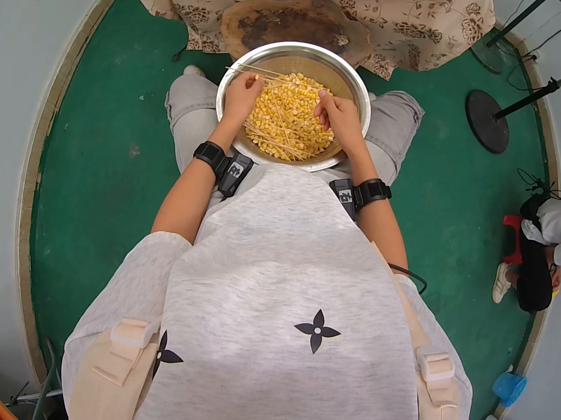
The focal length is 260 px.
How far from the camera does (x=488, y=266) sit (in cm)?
107.3

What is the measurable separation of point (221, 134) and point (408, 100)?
17.89 inches

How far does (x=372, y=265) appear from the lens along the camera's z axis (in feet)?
0.816

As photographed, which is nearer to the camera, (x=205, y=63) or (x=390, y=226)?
(x=390, y=226)

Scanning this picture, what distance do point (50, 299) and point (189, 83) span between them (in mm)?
1471

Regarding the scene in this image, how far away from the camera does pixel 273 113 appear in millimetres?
535

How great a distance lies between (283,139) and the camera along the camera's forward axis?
0.521m

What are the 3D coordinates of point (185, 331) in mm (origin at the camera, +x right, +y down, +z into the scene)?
(-65, 83, 151)

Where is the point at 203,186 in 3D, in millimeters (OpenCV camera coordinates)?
(-117, -35, 372)

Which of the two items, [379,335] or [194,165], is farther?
[194,165]

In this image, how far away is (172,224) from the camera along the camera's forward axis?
1.082ft

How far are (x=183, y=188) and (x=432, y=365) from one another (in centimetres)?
36.9

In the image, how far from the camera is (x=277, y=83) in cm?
53.9

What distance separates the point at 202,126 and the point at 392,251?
413 millimetres

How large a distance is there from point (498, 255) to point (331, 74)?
143.6 centimetres

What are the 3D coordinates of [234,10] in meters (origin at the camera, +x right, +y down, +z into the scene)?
(-0.160, -0.693, 0.673)

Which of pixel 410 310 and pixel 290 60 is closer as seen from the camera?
pixel 410 310

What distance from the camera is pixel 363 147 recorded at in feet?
1.304

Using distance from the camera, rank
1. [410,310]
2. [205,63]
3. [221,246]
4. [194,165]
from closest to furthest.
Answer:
[410,310], [221,246], [194,165], [205,63]

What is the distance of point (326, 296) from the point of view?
21.4cm

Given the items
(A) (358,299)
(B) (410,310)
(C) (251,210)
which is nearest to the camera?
(A) (358,299)

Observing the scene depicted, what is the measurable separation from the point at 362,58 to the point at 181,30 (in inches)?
39.52

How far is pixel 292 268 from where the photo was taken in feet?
0.758
